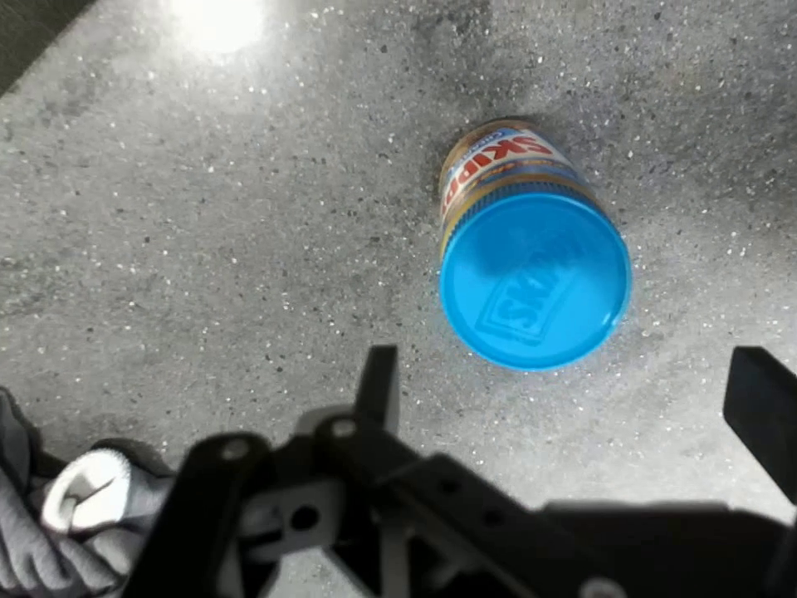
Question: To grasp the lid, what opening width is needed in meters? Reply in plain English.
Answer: roughly 0.07 m

